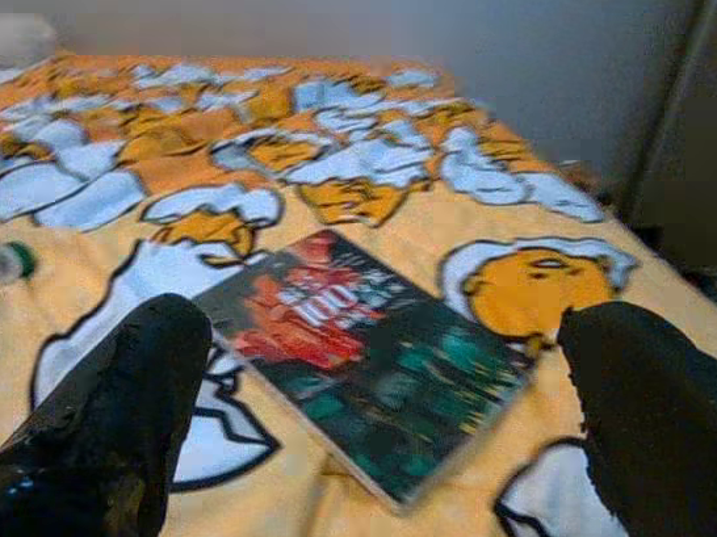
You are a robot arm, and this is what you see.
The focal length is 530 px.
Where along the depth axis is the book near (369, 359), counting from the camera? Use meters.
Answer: 0.332 metres
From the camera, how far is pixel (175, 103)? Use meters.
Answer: 0.911 metres
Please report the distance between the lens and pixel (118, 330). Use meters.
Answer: 0.082 metres
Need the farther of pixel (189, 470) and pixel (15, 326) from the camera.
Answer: pixel (15, 326)
